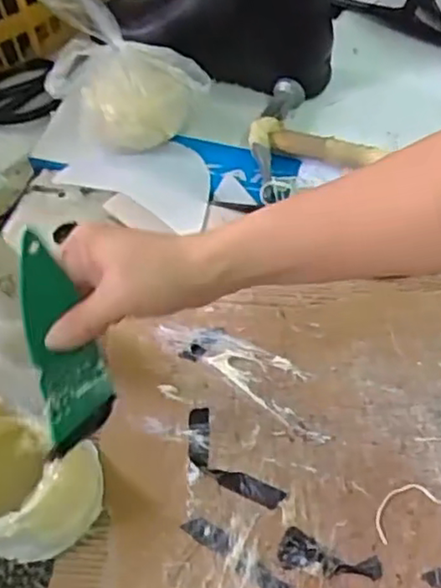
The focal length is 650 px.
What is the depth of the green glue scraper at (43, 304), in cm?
38.2
